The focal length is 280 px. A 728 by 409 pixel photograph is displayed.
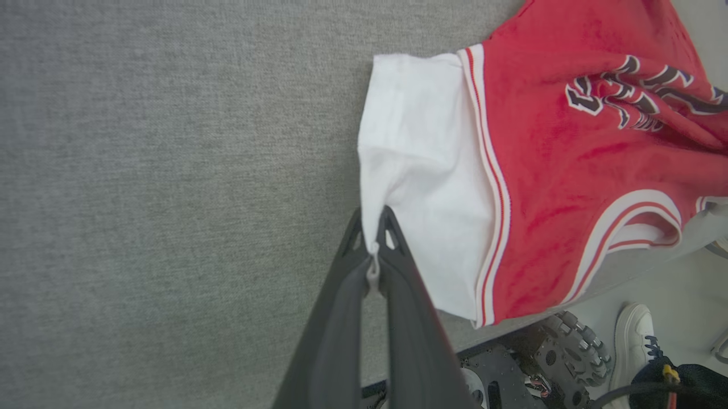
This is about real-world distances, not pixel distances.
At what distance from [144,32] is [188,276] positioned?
0.105 meters

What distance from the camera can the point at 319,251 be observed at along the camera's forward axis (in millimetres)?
139

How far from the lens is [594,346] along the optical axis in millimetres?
432

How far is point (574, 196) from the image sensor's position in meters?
0.192

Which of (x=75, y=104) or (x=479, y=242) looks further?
(x=479, y=242)

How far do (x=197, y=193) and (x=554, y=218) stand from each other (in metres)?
0.213

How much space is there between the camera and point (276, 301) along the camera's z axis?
0.439ft

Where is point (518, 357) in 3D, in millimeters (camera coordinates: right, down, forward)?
(257, 269, 446)

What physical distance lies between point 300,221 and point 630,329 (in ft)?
3.378

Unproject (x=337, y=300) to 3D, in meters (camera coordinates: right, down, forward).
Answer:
(-0.006, 0.025, 0.066)

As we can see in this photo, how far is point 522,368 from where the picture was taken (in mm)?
449

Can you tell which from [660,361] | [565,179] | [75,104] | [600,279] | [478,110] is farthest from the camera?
[660,361]

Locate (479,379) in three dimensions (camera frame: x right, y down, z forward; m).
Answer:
(0.178, 0.283, 0.414)

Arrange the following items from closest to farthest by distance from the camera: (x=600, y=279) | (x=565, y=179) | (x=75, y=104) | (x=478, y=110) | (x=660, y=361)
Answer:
(x=75, y=104), (x=478, y=110), (x=565, y=179), (x=600, y=279), (x=660, y=361)

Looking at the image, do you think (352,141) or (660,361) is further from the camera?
(660,361)

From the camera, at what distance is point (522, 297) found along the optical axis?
174mm

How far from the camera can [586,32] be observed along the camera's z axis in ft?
0.605

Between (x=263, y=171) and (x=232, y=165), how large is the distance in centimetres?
1.3

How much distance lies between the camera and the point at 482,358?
0.426 m

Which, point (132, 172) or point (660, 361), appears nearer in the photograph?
point (132, 172)

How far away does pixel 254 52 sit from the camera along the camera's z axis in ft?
0.408

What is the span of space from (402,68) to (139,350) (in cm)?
17.6

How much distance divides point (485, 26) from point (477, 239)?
0.129m
